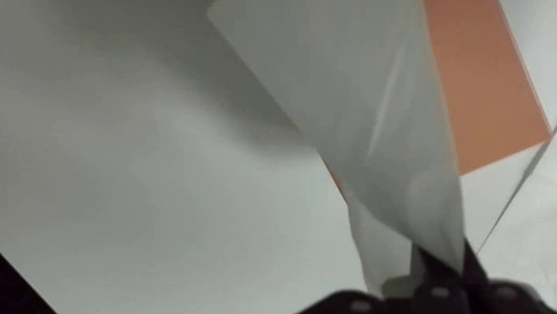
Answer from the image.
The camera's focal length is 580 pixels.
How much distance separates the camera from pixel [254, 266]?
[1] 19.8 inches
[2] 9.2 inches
1
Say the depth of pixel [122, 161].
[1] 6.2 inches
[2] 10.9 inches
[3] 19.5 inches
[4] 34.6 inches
3
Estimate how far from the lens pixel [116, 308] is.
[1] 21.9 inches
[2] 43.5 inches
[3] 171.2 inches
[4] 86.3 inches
1
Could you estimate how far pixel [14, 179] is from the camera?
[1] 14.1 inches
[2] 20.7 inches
2
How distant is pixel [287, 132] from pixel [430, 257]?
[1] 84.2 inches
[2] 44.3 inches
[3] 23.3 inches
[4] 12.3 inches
4
